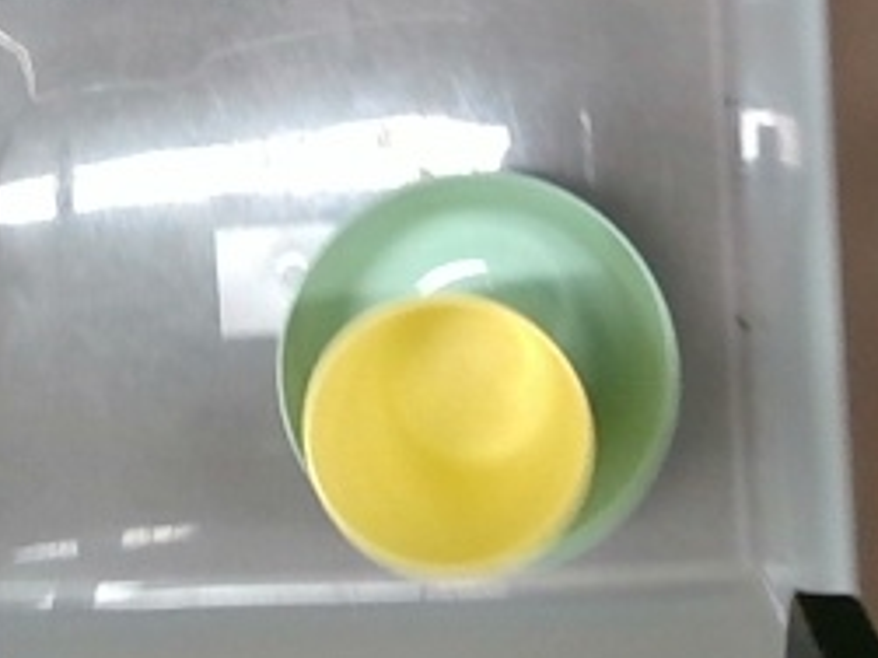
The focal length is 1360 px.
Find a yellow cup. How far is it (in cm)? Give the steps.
Location: (449, 418)
Endpoints: (302, 435), (592, 435)
Apparent span = 592 - 302 = 290 px
Real span ≈ 7.6 cm
Depth = focal length * real span / apparent span = 1360 * 7.6 / 290 = 35.6 cm
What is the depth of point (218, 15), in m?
0.452
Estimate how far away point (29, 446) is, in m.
0.458
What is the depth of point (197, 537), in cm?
45.5
